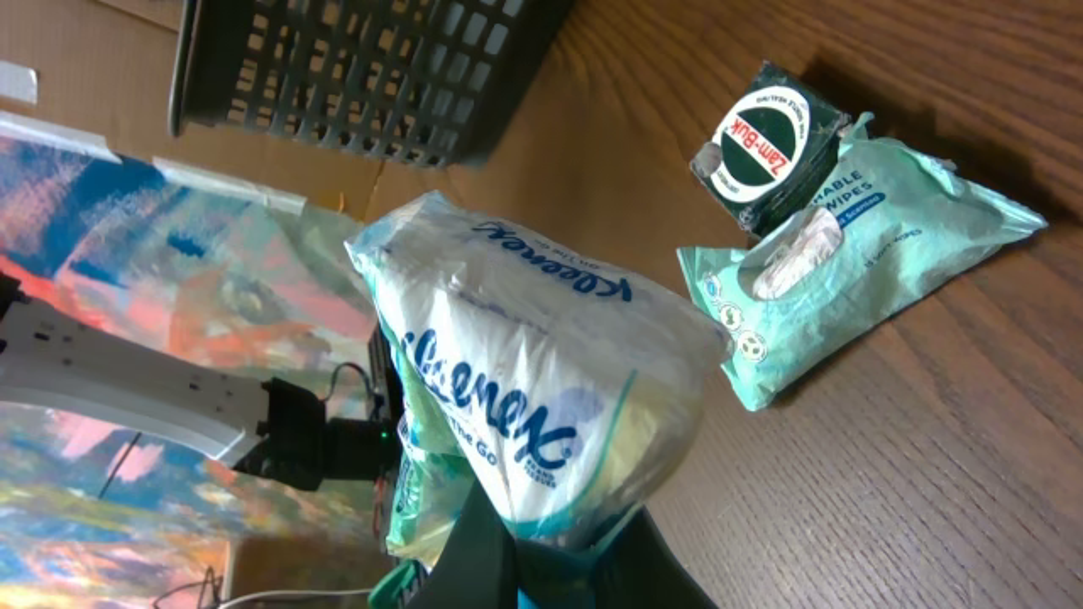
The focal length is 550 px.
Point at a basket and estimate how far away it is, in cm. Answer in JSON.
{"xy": [384, 78], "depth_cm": 47.9}
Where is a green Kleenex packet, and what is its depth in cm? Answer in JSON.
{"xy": [901, 225], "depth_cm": 18.5}
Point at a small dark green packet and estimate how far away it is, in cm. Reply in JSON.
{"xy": [765, 161], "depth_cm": 25.0}
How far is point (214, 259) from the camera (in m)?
0.998
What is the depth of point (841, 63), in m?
0.254
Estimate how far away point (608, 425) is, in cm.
6.9
